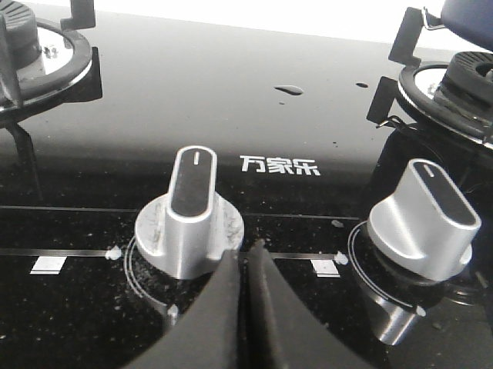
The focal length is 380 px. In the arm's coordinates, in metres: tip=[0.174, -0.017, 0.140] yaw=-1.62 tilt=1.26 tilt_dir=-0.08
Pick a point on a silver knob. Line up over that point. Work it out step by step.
Silver knob: at (191, 215)
Going straight down, the gripper lands at: (231, 334)
Offset right in the picture ≈ -0.019 m
Offset up in the picture ≈ 0.016 m
Picture right, in the arm's axes = (cos(yaw), sin(yaw)) = (cos(-1.62), sin(-1.62)) = (-0.049, -0.999)
Picture up, in the arm's axes = (-sin(yaw), cos(yaw)) = (0.999, -0.049)
Move = offset right · picture right + offset up · picture up = -0.019 · (-0.049, -0.999) + 0.016 · (0.999, -0.049) = (0.017, 0.018) m
Goal = tip + move = (0.174, -0.017) + (0.017, 0.018) = (0.191, 0.001) m
Distance to move = √(0.017² + 0.018²) = 0.025 m
Lined up before the move (within 0.02 m)? 0.025 ≥ 0.02, so no
